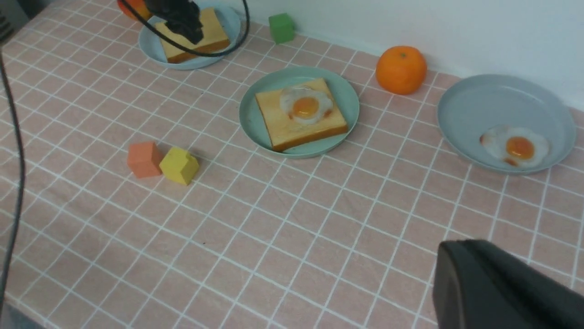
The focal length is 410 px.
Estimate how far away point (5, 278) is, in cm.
51.4
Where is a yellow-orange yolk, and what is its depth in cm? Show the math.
Position in the image: (520, 146)
Endpoints: (506, 148), (534, 148)
Size in pixels = 534 − 506 = 28 px
Actual size ≈ 3.7 cm
Depth = focal length × actual size ÷ size in pixels = 410 × 3.7 ÷ 28 = 54.2 cm
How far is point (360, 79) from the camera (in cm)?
68.9
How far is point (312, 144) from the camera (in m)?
0.613
